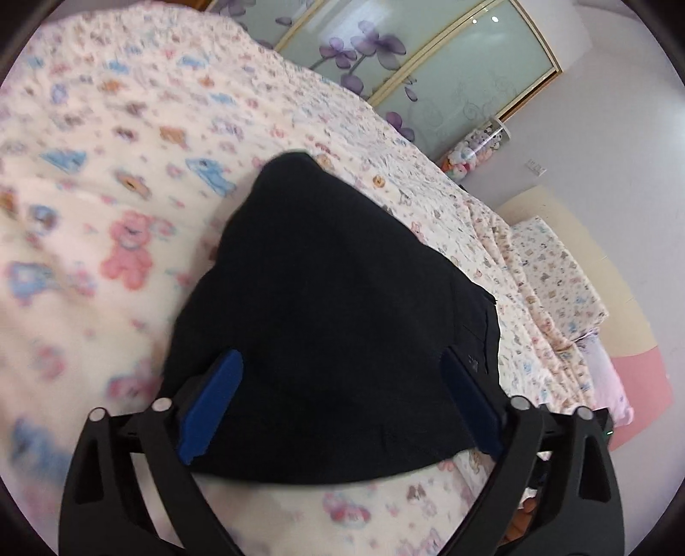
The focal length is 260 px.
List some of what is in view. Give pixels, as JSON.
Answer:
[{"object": "bed", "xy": [129, 141]}]

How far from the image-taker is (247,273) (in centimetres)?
13.7

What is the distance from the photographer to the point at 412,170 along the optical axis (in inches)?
33.64

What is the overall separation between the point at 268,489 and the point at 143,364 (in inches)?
3.50

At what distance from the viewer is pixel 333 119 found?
61.2cm

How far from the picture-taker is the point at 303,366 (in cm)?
13.6

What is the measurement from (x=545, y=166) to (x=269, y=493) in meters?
2.088

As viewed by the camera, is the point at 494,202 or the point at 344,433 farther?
the point at 494,202

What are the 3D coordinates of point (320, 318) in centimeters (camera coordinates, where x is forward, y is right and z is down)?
(15.1, -1.2, 2.3)

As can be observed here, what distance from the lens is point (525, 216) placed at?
1231mm

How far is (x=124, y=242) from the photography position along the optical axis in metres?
0.110

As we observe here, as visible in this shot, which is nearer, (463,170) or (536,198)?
(536,198)

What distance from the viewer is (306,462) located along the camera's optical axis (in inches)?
4.40

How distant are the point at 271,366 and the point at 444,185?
1.083m

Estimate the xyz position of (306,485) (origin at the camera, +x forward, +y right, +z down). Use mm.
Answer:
(113, -20, 116)

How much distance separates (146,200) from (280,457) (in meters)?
0.177

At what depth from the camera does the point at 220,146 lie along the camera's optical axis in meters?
0.225

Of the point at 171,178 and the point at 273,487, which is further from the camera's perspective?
the point at 171,178
